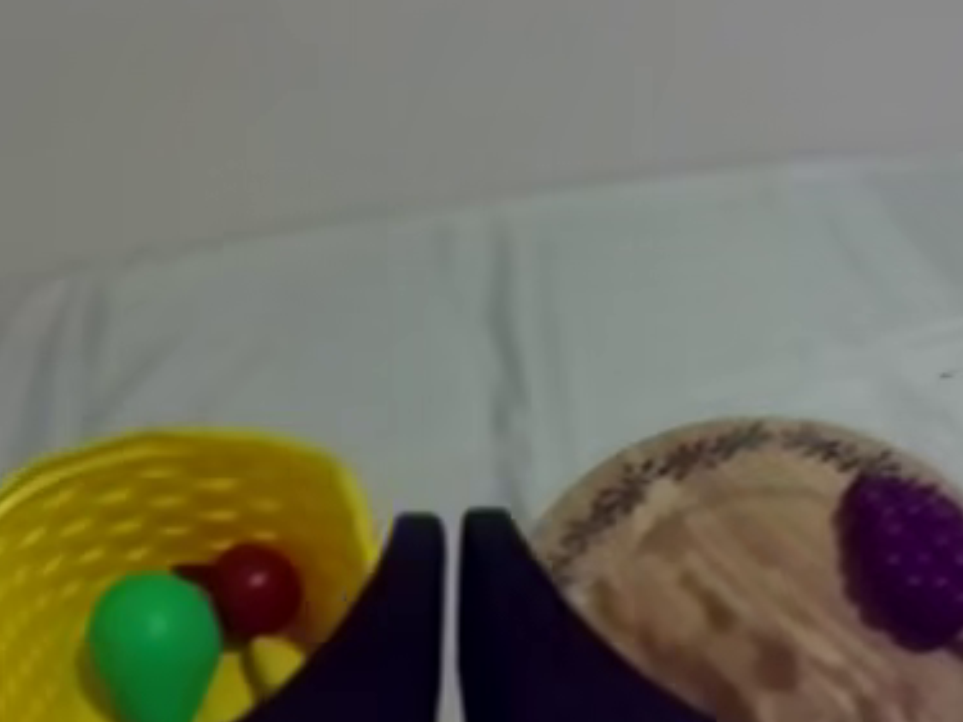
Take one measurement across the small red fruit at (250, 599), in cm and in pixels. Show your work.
Physical size ≈ 4.8 cm
Edges: (231, 550), (265, 636)
Size in pixels = √((265 − 231)² + (636 − 550)²) = 92 px
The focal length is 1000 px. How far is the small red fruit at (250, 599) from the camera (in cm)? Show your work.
Depth = focal length × physical size / size in pixels = 1000 × 4.8 / 92 = 52.2 cm
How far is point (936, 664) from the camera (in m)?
0.470
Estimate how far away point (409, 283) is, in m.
0.719
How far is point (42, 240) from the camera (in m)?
0.707
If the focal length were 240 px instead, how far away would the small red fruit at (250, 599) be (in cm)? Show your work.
Depth = focal length × physical size / size in pixels = 240 × 4.8 / 92 = 12.5 cm
